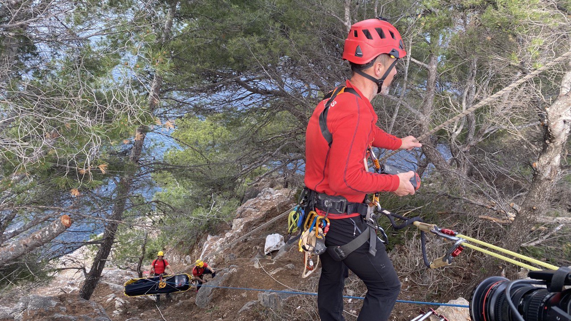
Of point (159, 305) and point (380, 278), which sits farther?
point (159, 305)

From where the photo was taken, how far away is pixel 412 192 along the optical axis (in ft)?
7.79

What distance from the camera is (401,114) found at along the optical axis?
7082mm

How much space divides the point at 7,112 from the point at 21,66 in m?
1.14

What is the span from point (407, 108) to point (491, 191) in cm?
236

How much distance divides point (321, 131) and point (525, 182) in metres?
4.96

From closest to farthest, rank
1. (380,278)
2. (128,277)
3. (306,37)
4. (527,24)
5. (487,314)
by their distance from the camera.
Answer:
(487,314), (380,278), (527,24), (306,37), (128,277)

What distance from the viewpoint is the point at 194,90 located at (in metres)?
8.33

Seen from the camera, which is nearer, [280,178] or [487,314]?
[487,314]

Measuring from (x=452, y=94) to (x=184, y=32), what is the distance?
5.55 meters

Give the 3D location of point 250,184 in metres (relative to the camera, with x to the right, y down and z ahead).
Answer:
(-0.96, 0.68, 9.86)

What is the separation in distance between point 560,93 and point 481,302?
8.21ft

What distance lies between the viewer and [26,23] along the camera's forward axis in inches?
164

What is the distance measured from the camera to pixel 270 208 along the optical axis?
15.2 metres

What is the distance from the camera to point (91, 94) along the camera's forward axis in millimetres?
4926

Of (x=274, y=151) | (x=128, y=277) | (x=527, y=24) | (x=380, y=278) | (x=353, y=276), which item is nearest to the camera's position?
(x=380, y=278)

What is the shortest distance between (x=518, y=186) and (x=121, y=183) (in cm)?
754

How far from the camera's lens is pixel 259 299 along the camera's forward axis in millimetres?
5496

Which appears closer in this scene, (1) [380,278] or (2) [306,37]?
(1) [380,278]

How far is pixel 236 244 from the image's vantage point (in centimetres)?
1201

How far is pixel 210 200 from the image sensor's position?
33.7ft

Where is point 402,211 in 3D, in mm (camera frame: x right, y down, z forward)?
(1942, 843, 5902)

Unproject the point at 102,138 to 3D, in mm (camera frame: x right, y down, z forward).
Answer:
(-2568, -310, 4984)
